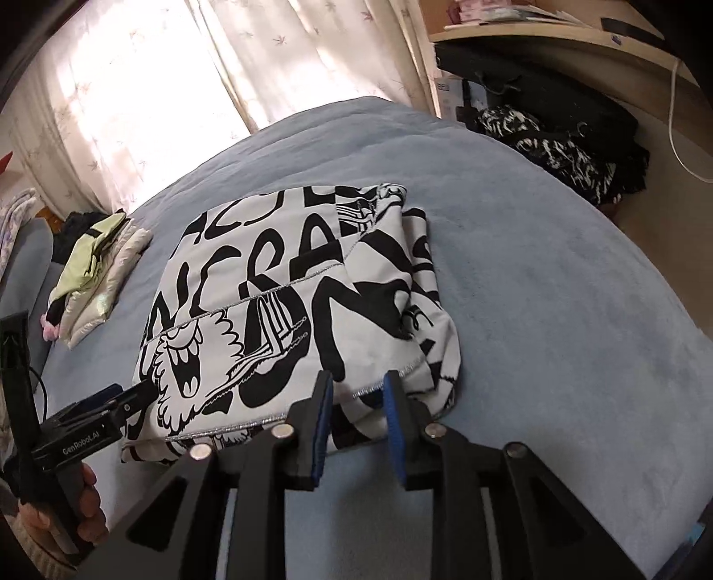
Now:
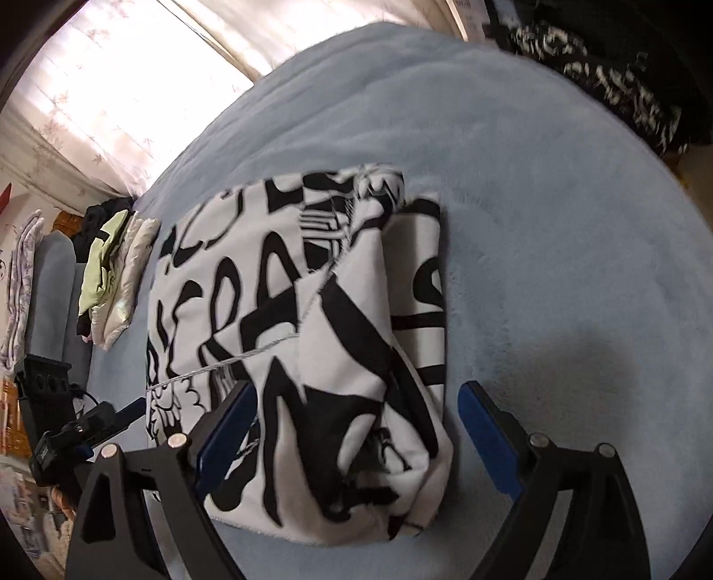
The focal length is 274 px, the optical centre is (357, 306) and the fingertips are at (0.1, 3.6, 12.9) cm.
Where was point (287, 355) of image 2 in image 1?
[336, 273]
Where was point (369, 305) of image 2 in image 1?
[399, 240]
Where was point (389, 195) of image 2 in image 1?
[401, 195]
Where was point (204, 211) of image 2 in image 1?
[240, 203]
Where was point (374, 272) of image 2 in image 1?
[400, 226]
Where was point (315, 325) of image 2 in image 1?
[361, 251]
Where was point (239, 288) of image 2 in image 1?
[281, 247]
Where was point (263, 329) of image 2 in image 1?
[311, 265]
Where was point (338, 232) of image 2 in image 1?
[363, 219]
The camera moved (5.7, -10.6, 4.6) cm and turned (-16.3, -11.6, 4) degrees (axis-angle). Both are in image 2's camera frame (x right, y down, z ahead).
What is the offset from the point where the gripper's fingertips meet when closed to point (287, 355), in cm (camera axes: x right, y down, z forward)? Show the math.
Same point in image 1: (336, 273)
Lens distortion: small
With the camera's turn undone = (336, 273) rotated by (16.3, 11.6, -4) degrees = (387, 188)
Disparity in y = 188 - 355 = -167 px
Pixels from centre = 188 - 306 = -118 px
Depth = (focal length · move down - pixels from centre · move ahead) / disparity = (274 · (-10.6) - (-118) · 4.6) / (-167) = (-2904.4 - (-542.8)) / (-167) = -2361.6 / (-167) = 14.1 cm
Right of the camera = (x - centre x) · depth / focal length = (287 - 357) · 14.1 / 274 = -3.6 cm
Down from the camera = (y - centre y) · depth / focal length = (355 - 306) · 14.1 / 274 = 2.5 cm
Offset = (right, down, depth) - fingertips = (-3.6, 2.5, 14.1) - (0.1, 3.6, 12.9) = (-3.7, -1.1, 1.2) cm
Between the fingers? maybe
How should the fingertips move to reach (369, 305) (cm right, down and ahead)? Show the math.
Same point in image 1: (399, 240)
Lens distortion: small
With the camera's turn undone = (399, 240) rotated by (16.3, 11.6, -4) degrees = (459, 136)
Disparity in y = 136 - 305 = -169 px
Pixels from centre = 136 - 306 = -170 px
Depth = (focal length · move down - pixels from centre · move ahead) / disparity = (274 · (-10.6) - (-170) · 4.6) / (-169) = (-2904.4 - (-782)) / (-169) = -2122.4 / (-169) = 12.6 cm
Right of the camera = (x - centre x) · depth / focal length = (369 - 357) · 12.6 / 274 = 0.6 cm
Down from the camera = (y - centre y) · depth / focal length = (305 - 306) · 12.6 / 274 = 0.0 cm
Offset = (right, down, depth) - fingertips = (0.6, 0.0, 12.6) - (0.1, 3.6, 12.9) = (0.5, -3.6, -0.3) cm
Between the fingers? no
